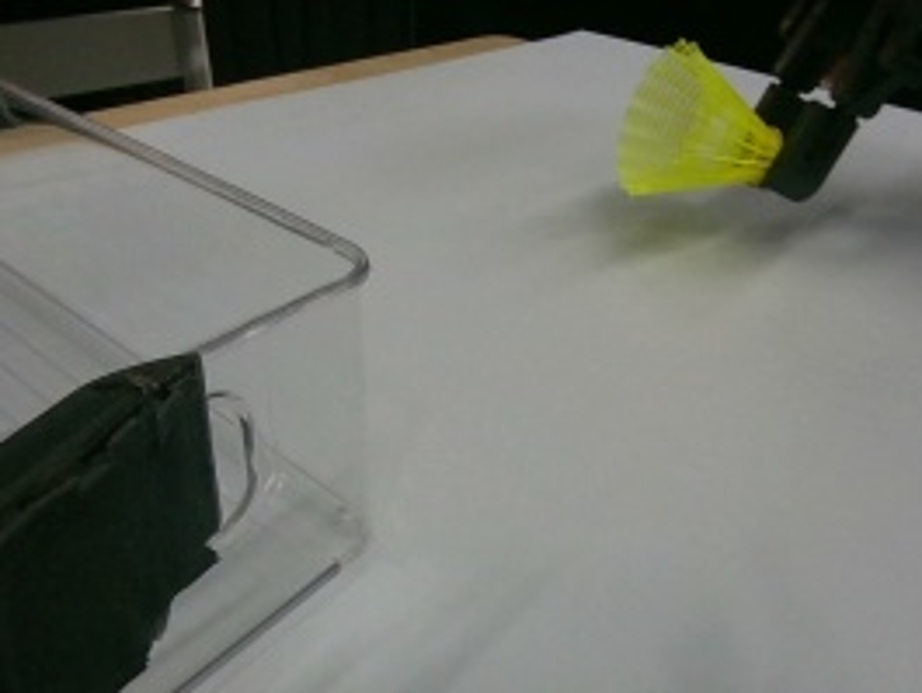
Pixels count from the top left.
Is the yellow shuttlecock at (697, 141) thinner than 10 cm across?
Yes
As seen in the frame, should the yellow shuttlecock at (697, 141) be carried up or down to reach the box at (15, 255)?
Down
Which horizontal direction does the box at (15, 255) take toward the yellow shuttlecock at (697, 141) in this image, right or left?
Right
